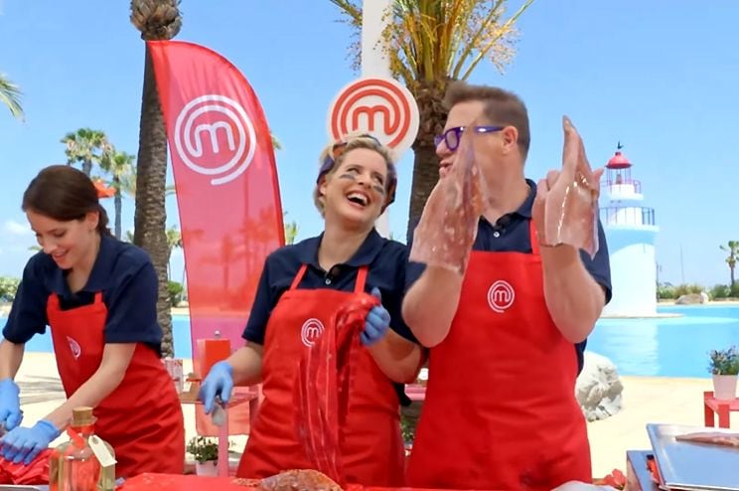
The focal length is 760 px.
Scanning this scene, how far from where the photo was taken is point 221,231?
16.7 feet

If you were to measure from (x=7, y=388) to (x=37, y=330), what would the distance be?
0.87 feet

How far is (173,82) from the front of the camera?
4961 mm

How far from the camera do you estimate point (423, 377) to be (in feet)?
18.3

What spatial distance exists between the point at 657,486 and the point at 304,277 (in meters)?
1.00

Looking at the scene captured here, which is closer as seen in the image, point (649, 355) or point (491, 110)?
point (491, 110)

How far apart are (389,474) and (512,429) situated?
14.2 inches

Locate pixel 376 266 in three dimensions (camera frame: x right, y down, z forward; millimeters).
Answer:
(19, 54, 1933)

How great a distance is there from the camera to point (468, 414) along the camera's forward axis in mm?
1743

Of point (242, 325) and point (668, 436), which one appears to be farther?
point (242, 325)

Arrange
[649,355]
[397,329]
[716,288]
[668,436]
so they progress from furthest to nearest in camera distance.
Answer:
[716,288] > [649,355] > [397,329] > [668,436]

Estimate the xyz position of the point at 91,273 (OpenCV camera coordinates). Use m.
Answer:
(-0.77, 0.08, 2.12)

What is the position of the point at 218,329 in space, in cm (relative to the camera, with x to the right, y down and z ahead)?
(-102, 56, 514)

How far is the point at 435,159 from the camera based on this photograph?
6.43 metres

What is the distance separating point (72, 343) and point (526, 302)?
1262mm

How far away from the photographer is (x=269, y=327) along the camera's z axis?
195cm

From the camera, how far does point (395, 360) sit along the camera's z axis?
1825 mm

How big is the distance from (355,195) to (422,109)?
4875 mm

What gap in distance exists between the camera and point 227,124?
16.3 ft

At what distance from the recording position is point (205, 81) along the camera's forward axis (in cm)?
500

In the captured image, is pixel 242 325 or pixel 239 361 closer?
pixel 239 361

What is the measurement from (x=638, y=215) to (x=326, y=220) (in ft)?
94.1

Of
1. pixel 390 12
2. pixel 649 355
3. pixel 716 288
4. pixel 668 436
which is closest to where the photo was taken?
pixel 668 436
